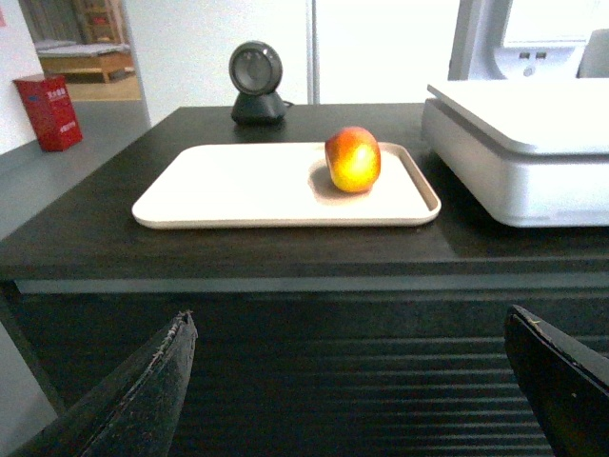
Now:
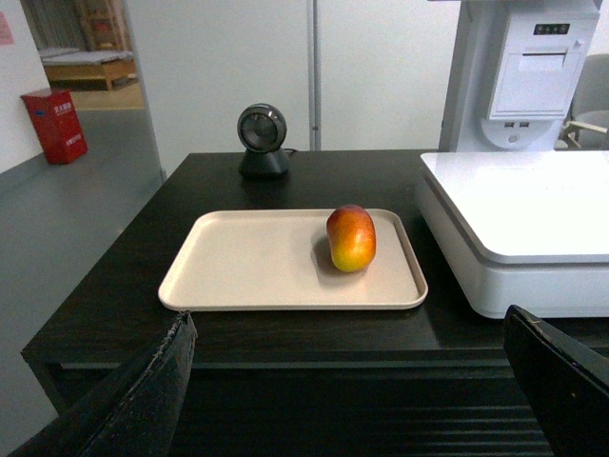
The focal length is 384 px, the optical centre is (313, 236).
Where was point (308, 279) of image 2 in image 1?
[304, 199]
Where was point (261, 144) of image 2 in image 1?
[254, 85]
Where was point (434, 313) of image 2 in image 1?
[448, 229]
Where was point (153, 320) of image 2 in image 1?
[125, 236]
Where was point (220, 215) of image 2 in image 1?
[207, 148]
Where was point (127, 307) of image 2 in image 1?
[97, 226]
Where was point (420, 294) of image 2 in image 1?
[431, 209]
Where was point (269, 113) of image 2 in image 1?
[264, 51]
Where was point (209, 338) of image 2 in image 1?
[188, 252]
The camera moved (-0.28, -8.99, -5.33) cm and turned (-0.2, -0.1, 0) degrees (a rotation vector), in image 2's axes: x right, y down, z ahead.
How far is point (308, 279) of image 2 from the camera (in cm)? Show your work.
Match in image 1: (304, 199)
Lens distortion: small
Corrected for the turn = (304, 199) rotated by (0.2, 0.1, 0) degrees = (305, 198)
Shift in y = 198 - 279 = -81 px
Pixels from centre = 198 - 236 = -38 px
Depth = (focal length * move down - pixels from centre * move ahead) / shift = (384 * (-8.99) - (-38) * (-5.33)) / (-81) = (-3452.16 - 202.54) / (-81) = -3654.7 / (-81) = 45.1 cm
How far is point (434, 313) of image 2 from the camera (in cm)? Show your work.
Match in image 1: (448, 229)
Lens distortion: small
Corrected for the turn = (448, 229) rotated by (0.2, 0.1, 0) degrees = (449, 228)
Shift in y = 228 - 313 = -85 px
Pixels from centre = 228 - 236 = -8 px
Depth = (focal length * move down - pixels from centre * move ahead) / shift = (384 * (-8.99) - (-8) * (-5.33)) / (-85) = (-3452.16 - 42.64) / (-85) = -3494.8 / (-85) = 41.1 cm
